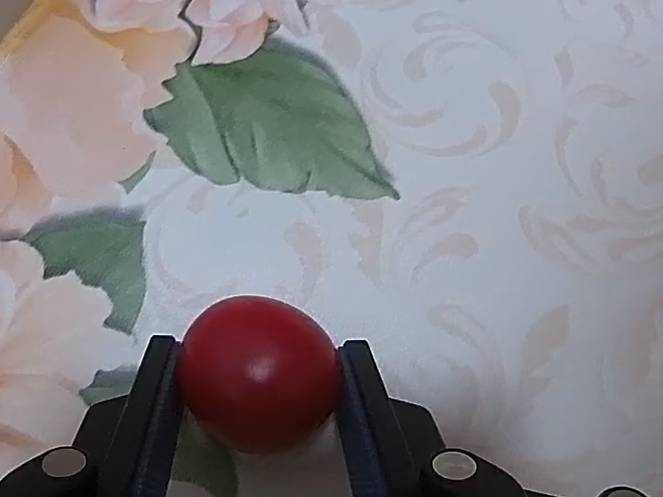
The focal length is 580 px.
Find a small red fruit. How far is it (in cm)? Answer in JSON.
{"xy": [256, 360], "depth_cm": 10.3}
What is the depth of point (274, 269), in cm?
14.1
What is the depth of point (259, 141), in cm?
15.5
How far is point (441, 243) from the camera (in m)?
0.141
